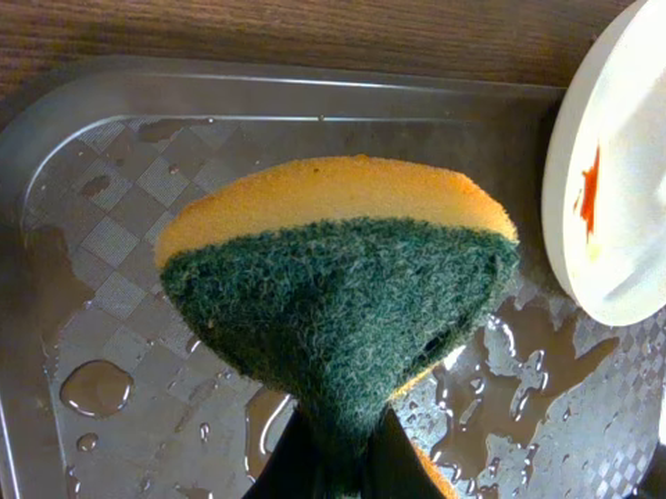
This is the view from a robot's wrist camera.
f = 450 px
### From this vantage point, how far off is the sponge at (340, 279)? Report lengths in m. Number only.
0.065

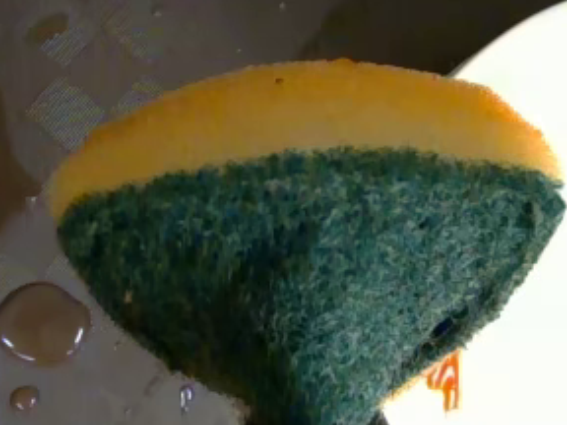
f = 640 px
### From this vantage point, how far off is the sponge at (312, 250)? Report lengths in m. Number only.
0.070

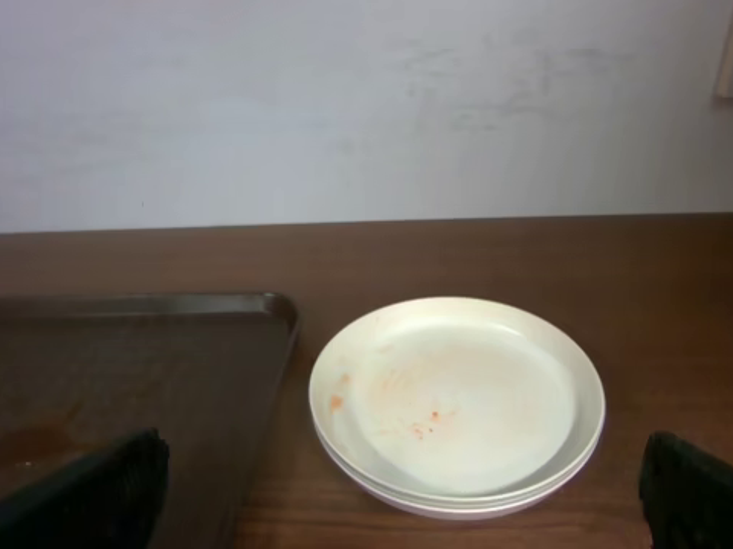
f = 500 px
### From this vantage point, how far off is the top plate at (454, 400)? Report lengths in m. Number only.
0.331

